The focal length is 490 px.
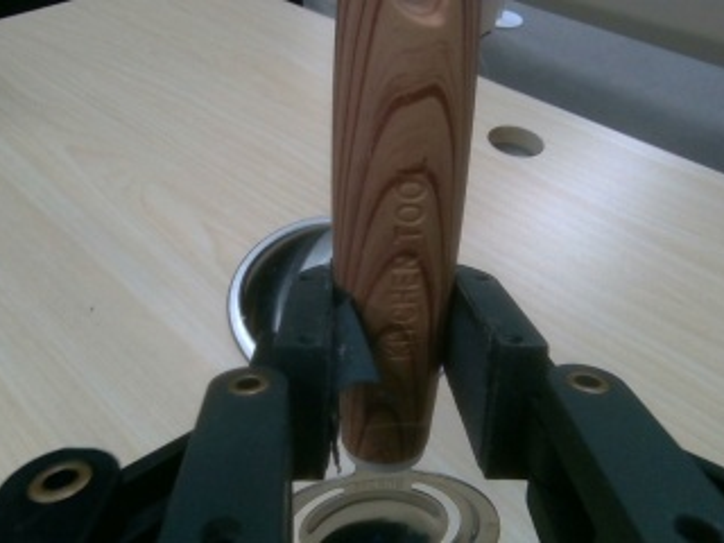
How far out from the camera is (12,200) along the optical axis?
349 mm

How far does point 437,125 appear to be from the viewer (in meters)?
0.08

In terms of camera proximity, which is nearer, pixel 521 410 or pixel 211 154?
pixel 521 410

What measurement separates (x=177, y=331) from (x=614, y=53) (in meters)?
1.82

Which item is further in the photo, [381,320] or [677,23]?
[677,23]

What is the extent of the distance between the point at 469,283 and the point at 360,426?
0.04m

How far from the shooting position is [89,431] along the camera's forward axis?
24.4cm

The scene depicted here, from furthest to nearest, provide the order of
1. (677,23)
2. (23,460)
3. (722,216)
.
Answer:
(677,23) > (722,216) > (23,460)

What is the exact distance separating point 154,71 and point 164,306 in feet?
0.97

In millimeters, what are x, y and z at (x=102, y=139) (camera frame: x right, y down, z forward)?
(-216, -110, 401)

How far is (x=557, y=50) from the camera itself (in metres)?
1.64

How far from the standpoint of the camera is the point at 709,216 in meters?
0.38

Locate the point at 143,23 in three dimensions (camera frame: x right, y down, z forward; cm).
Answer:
(-24.7, -28.0, 54.4)

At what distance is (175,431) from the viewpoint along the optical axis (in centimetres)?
24.7

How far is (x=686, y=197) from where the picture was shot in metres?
0.40

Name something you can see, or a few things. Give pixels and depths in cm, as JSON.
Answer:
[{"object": "wooden-handled utensil", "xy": [399, 204], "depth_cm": 8.5}]

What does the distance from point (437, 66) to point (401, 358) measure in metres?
0.05

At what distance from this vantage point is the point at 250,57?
1.660 ft
